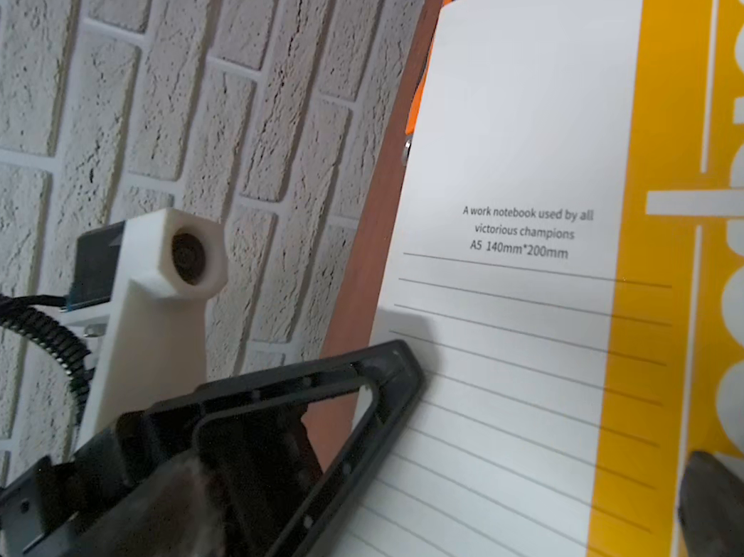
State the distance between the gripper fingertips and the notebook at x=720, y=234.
Roughly 8.5 centimetres.
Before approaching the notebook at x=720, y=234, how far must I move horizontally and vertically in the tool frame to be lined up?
6.7 centimetres right, then 3.0 centimetres up.
